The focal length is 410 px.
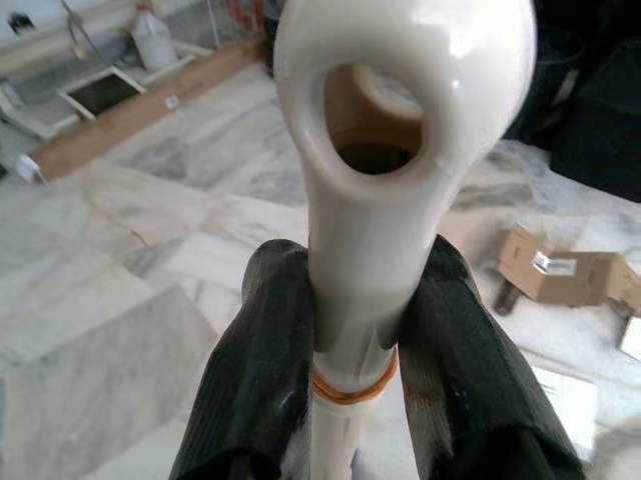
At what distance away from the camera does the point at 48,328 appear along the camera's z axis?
93.3 cm

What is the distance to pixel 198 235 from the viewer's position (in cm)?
109.2

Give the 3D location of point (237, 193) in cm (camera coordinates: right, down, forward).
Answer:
(-25.0, -13.2, 119.2)

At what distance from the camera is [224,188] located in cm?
121.0

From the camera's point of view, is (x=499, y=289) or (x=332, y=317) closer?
(x=332, y=317)

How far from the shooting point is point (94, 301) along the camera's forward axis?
38.34 inches

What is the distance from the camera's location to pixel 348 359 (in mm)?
89

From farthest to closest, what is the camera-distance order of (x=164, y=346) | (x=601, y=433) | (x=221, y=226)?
(x=221, y=226)
(x=164, y=346)
(x=601, y=433)

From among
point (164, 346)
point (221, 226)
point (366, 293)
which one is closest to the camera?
point (366, 293)

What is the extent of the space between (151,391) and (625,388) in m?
0.926

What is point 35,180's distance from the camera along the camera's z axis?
50.79 inches

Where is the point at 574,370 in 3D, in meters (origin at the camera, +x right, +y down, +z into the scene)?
(0.493, 0.259, 0.798)

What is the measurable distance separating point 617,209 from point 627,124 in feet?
0.735

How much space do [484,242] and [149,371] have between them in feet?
2.711

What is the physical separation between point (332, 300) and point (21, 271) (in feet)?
4.097

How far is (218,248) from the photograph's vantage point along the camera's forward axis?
1056 mm

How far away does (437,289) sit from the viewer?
77 mm

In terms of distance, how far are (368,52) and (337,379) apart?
73mm

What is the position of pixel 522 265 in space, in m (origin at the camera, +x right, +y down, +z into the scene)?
(0.448, 0.060, 0.919)

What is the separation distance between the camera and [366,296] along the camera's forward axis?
71 mm

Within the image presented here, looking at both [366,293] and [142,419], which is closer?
[366,293]

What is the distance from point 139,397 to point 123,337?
150mm

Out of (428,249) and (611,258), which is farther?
(611,258)
